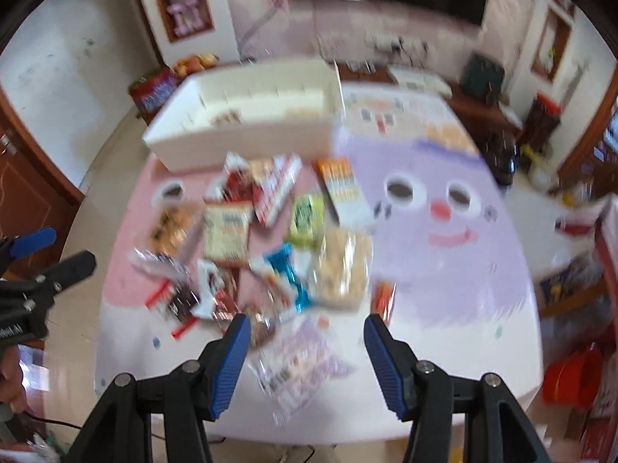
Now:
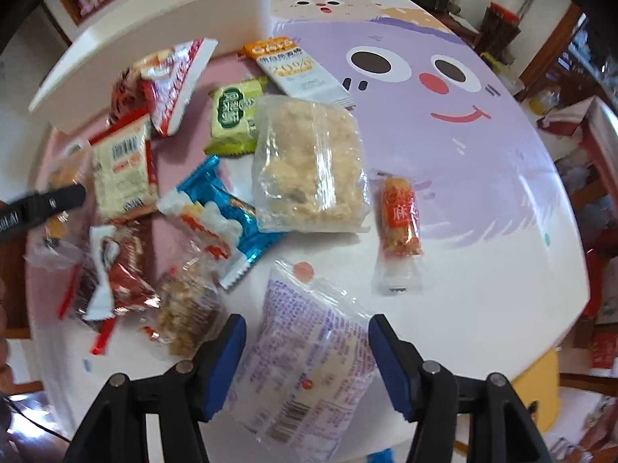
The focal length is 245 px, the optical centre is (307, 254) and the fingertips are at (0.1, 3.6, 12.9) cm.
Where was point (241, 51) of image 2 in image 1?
[315, 164]
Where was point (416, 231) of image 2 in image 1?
[390, 314]
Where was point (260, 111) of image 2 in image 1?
[320, 228]
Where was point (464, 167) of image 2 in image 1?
[441, 276]
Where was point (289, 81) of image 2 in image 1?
[341, 203]
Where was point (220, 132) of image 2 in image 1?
[295, 233]
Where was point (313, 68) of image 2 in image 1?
[357, 196]
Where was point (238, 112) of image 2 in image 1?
[307, 219]
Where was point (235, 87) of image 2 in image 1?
[308, 201]
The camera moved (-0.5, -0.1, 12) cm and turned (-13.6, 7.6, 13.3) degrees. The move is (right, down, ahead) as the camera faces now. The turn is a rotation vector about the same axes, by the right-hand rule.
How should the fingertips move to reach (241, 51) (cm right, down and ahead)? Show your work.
Match in image 1: (315, 164)
Lens distortion: too large to triangulate
Estimated depth ≈ 17.1 cm
Right of the camera ≈ -6.4 cm
Down from the camera ≈ -19.9 cm
Offset = (right, down, depth) - fingertips = (-6.4, -19.9, 17.1) - (0.1, 3.6, 12.9) = (-6.5, -23.5, 4.2) cm
If I closed now, would that point be between the fingertips? no
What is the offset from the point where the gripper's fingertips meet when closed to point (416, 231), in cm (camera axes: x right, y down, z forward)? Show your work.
Match in image 1: (390, 314)
Lens distortion: small
Without the rotation = (390, 314) rotated by (13.6, -7.6, -13.3) degrees = (358, 238)
Shift in x = 358 - 416 = -58 px
Pixels from centre = 358 - 307 = 51 px
Depth = (focal length * move right - pixels from centre * move ahead) / shift = (245 * (-0.5) - 51 * 12) / (-58) = (-122.5 - 612) / (-58) = -734.5 / (-58) = 12.7 cm
Right of the camera ≈ 6.1 cm
Down from the camera ≈ -1.3 cm
Offset = (right, down, depth) - fingertips = (6.1, -1.3, 12.7) - (0.1, 3.6, 12.9) = (6.0, -4.9, -0.2) cm
If I closed now, would that point be between the fingertips? no
